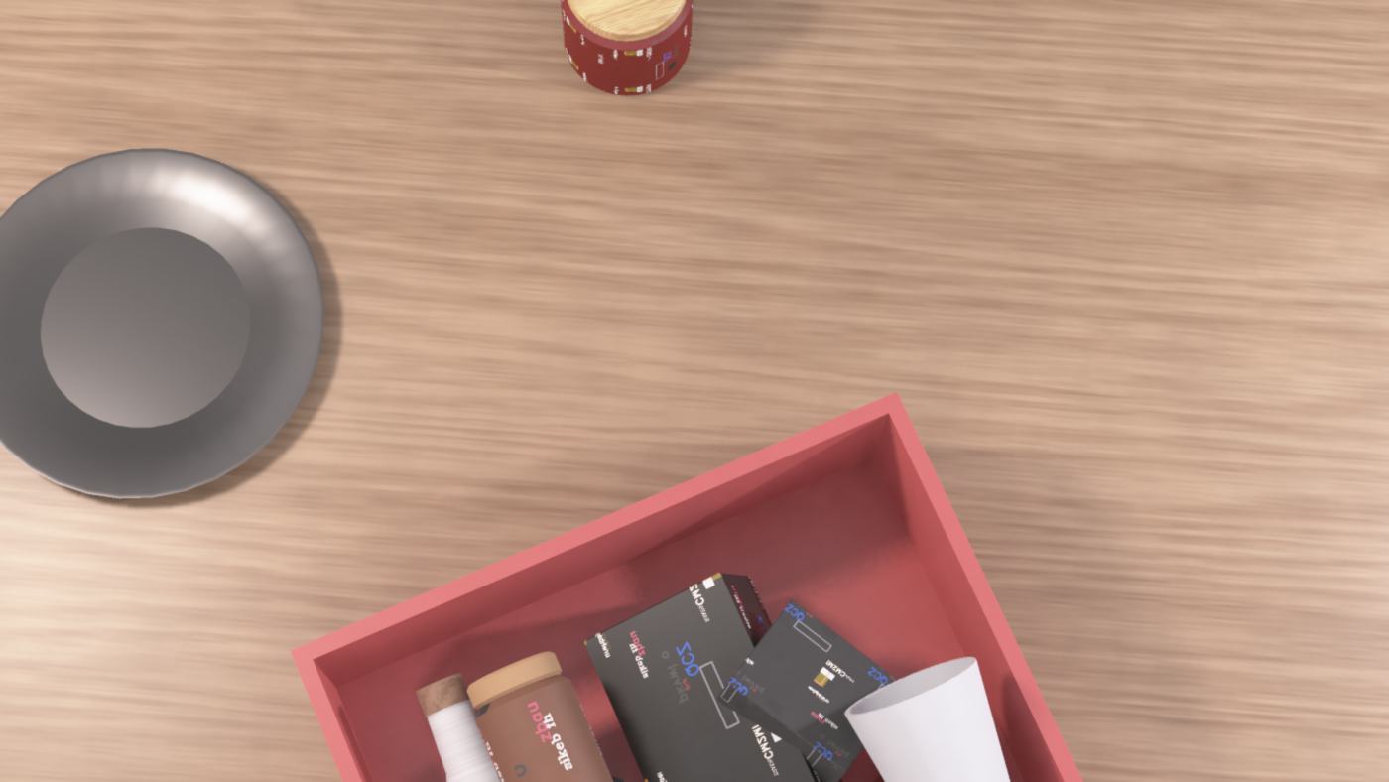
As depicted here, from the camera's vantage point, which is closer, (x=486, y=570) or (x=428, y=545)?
(x=486, y=570)

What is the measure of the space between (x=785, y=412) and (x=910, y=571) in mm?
134

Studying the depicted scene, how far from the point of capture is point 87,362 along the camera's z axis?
1624mm

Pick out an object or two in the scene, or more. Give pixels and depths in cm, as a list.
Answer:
- plate [152,323]: 163.2 cm

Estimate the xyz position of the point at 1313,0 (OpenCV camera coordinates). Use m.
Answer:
(0.433, -0.273, 1.715)

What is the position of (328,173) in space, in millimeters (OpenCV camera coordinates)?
(-249, -148, 1666)

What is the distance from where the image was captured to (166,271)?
1.641m

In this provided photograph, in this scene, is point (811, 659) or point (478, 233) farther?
point (478, 233)

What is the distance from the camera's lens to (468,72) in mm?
1687

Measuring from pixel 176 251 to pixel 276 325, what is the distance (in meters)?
0.088

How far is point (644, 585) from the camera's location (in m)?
1.594

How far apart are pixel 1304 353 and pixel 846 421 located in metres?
0.350

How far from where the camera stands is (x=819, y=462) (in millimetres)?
1560

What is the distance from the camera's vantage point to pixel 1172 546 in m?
1.611

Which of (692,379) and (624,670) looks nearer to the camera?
(624,670)

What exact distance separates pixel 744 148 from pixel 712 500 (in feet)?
0.916

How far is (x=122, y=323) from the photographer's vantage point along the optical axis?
1.631 m

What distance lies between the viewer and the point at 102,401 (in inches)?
63.67
